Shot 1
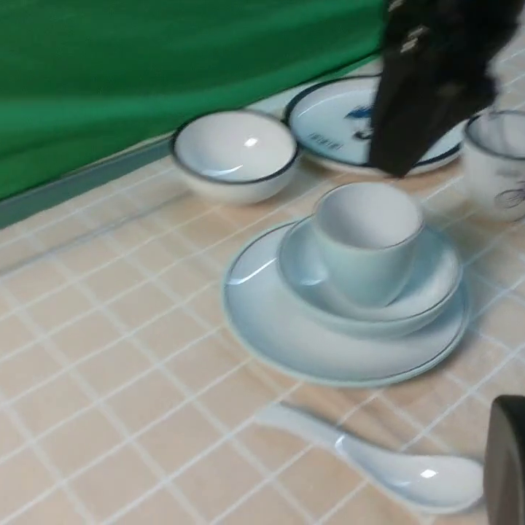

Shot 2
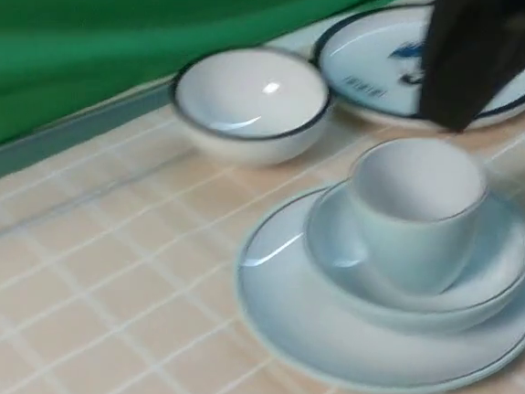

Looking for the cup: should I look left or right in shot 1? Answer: right
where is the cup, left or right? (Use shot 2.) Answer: right
